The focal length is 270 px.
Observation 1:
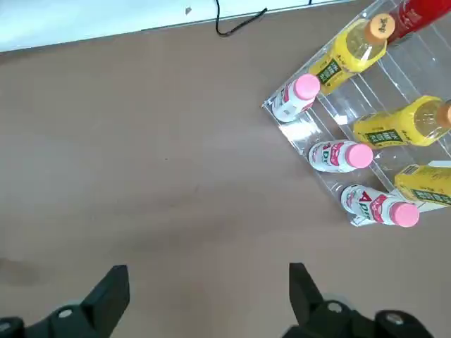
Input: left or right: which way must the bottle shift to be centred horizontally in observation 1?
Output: Left.
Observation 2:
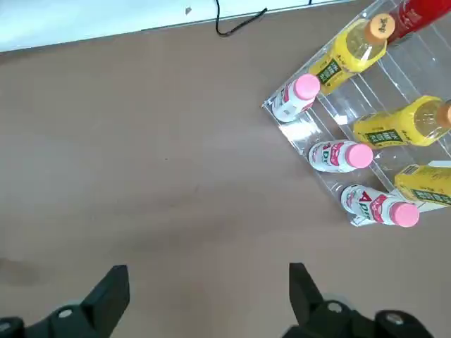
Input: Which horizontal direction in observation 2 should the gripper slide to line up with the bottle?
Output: Right.
